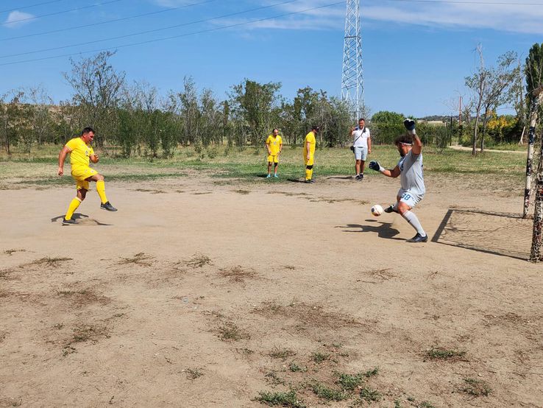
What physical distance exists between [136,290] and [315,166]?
19.6 meters

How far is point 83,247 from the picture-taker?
308 inches

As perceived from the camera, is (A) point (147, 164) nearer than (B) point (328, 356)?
No

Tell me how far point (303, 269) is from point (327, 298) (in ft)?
3.78

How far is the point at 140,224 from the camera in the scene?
9758mm

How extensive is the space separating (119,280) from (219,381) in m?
2.84

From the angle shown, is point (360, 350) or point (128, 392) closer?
point (128, 392)

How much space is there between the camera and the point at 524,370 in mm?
3814

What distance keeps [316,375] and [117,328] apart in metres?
1.89

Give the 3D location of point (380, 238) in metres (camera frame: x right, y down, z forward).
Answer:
(1.78, 0.56, 8.47)

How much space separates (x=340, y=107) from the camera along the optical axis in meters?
45.8

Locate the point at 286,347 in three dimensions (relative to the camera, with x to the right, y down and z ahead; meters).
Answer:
(0.12, 1.16, 4.19)

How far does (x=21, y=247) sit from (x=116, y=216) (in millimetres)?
2895

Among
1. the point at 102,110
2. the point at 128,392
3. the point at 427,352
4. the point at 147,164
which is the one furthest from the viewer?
the point at 102,110

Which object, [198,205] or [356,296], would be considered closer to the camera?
[356,296]

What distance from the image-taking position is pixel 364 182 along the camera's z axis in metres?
17.8

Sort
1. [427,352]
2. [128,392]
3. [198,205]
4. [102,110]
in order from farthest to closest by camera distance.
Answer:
[102,110]
[198,205]
[427,352]
[128,392]

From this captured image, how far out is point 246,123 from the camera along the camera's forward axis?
46.8 metres

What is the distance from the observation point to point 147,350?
410cm

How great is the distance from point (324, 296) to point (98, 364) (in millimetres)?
2471

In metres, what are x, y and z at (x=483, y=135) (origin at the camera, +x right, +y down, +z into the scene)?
(13.78, -4.43, 33.78)

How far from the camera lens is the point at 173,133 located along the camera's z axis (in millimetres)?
31688

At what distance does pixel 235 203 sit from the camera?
1269cm
